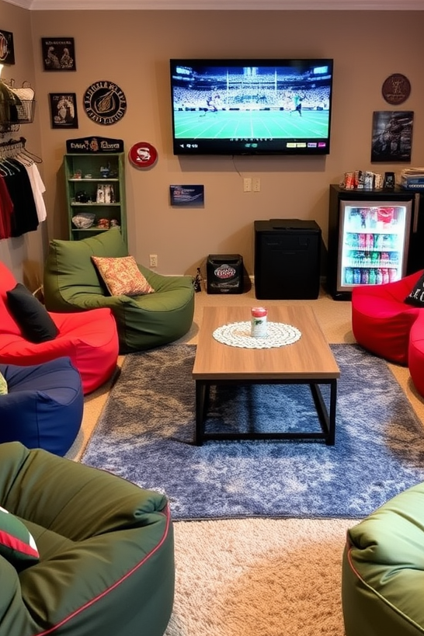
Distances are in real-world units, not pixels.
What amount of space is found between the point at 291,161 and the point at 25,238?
245cm

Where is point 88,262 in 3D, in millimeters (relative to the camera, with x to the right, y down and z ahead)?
(-951, -434, 5412)

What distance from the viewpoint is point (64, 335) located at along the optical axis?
4600 mm

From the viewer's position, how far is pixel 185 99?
6004 mm

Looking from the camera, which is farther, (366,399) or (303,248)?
(303,248)

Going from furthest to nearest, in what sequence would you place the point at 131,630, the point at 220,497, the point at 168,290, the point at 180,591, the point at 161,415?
the point at 168,290, the point at 161,415, the point at 220,497, the point at 180,591, the point at 131,630

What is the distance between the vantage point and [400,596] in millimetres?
2084

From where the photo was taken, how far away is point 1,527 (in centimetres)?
220

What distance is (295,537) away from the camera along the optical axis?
9.66ft

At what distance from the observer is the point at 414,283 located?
5.12 meters

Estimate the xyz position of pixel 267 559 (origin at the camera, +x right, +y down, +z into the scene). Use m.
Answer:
(0.23, 0.96, 2.82)

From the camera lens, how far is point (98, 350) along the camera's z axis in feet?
14.0

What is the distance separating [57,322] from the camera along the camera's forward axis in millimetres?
4791

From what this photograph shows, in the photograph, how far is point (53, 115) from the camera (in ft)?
20.4

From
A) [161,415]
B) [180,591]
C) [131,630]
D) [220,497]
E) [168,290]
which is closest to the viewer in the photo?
[131,630]

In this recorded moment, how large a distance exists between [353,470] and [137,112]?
4.03m

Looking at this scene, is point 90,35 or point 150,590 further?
point 90,35

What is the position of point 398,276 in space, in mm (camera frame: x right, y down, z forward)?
(1654, -367, 6023)

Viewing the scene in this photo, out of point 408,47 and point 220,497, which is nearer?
point 220,497

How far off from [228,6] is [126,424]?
3823mm

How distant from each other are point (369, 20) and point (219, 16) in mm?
1308

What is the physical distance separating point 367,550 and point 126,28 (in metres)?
5.12

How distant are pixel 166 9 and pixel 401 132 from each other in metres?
2.35
